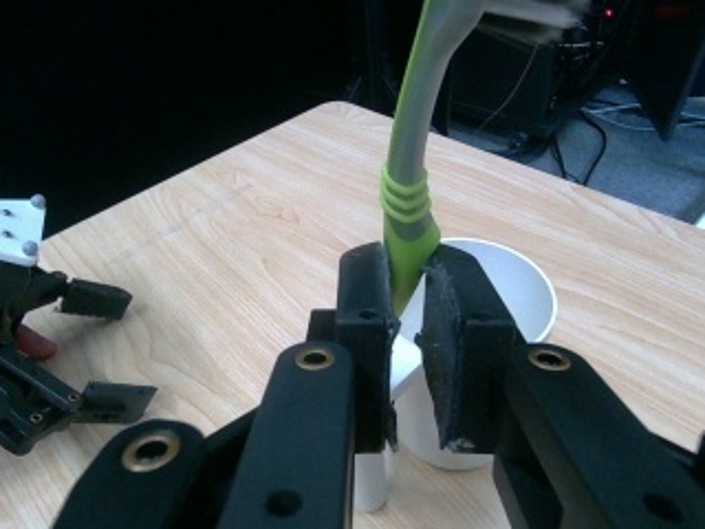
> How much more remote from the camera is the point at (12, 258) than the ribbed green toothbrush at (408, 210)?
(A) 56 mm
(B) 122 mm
(B)
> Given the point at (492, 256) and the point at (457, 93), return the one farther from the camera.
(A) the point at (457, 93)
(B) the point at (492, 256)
(A)
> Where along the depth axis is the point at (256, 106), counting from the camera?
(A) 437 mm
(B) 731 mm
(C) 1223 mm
(C)
